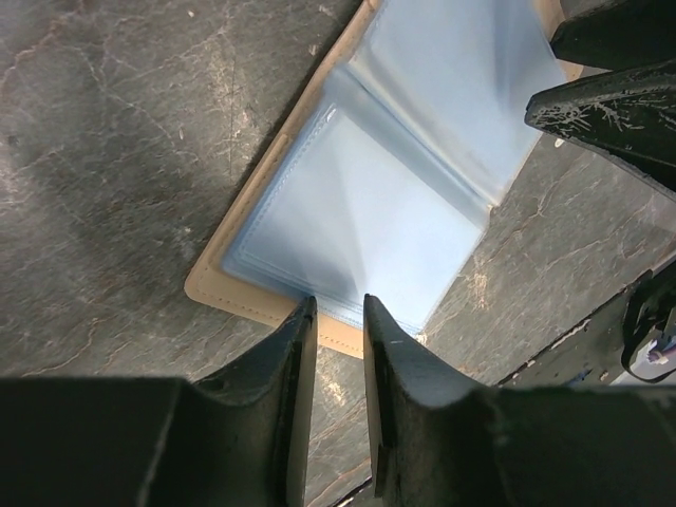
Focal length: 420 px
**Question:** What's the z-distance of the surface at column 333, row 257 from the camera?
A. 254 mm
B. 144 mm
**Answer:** B

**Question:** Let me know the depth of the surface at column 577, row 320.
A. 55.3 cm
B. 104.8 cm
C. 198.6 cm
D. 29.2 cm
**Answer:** D

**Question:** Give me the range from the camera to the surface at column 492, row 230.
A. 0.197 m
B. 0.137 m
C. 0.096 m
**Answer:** A

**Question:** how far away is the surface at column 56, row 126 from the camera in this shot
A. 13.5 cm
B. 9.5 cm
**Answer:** B

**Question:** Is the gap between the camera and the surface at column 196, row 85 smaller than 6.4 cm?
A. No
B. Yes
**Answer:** A

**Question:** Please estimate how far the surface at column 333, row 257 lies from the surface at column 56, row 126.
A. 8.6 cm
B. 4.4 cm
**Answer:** A

